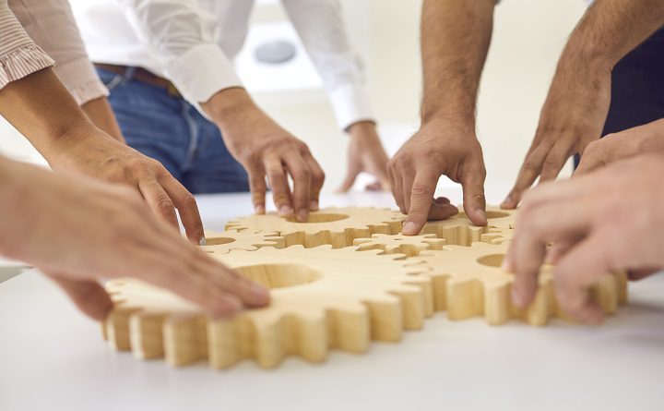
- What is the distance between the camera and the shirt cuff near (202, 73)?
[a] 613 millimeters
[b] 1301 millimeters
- [b]
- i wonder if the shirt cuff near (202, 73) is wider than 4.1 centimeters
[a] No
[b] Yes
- [b]
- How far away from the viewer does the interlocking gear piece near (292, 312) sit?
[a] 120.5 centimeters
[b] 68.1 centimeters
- [b]
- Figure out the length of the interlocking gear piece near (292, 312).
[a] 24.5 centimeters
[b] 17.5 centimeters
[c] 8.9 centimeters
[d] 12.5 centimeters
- [a]
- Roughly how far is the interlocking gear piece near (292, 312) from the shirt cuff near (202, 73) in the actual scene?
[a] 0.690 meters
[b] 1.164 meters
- [a]
